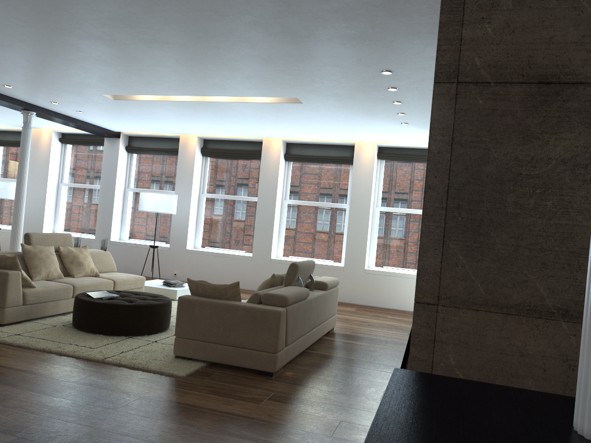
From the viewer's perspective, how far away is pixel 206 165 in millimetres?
10838

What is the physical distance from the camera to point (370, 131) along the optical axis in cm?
840

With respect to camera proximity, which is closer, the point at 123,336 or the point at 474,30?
the point at 474,30

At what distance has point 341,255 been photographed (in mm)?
9906

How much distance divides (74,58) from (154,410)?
166 inches

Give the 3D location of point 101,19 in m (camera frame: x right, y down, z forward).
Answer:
(-1.73, -1.79, 4.55)

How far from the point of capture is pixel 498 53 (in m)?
2.27

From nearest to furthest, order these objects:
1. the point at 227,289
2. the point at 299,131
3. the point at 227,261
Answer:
the point at 227,289
the point at 299,131
the point at 227,261

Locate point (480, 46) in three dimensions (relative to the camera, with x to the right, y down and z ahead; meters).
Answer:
(0.83, -0.78, 2.29)

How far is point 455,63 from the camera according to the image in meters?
2.32

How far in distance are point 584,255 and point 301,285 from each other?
11.9ft

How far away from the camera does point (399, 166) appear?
9.71 metres

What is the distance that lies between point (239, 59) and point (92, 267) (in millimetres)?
3642

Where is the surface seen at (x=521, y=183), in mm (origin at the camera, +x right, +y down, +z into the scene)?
(981, -164, 2222)

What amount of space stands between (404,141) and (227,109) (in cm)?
318

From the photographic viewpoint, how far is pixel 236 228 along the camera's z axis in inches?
416

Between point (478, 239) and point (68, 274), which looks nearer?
point (478, 239)

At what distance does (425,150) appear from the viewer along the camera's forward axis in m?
9.49

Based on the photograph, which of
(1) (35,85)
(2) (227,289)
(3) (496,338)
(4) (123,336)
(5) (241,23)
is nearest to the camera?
(3) (496,338)

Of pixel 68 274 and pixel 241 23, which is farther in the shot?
pixel 68 274

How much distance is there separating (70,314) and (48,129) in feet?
22.7

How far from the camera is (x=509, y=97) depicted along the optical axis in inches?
88.4

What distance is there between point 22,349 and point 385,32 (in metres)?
4.21
